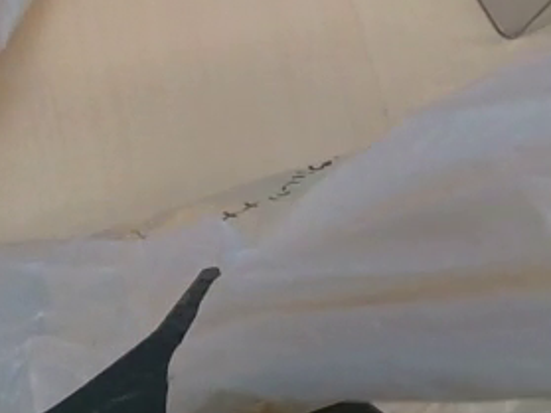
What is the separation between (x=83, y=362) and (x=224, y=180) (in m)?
0.12

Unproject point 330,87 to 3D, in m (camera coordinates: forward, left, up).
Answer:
(0.425, -0.030, 0.065)

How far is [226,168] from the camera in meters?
0.40

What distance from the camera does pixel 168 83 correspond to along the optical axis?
405mm

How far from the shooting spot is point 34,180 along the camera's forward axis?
37.5 centimetres

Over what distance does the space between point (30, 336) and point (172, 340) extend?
252mm

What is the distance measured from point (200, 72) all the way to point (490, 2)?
7.12 inches

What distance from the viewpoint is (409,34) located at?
447 mm

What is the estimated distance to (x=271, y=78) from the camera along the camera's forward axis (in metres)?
0.42

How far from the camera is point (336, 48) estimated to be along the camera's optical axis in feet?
1.42

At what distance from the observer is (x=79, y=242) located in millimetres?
365

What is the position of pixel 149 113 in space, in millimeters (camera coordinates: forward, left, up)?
(398, 65, 48)

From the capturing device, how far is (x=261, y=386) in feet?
0.29

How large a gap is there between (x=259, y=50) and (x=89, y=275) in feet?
0.52

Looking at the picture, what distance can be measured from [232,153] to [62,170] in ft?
0.28

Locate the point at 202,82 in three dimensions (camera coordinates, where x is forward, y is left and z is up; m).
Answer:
(0.410, 0.039, 0.066)

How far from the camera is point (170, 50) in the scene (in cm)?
41.2
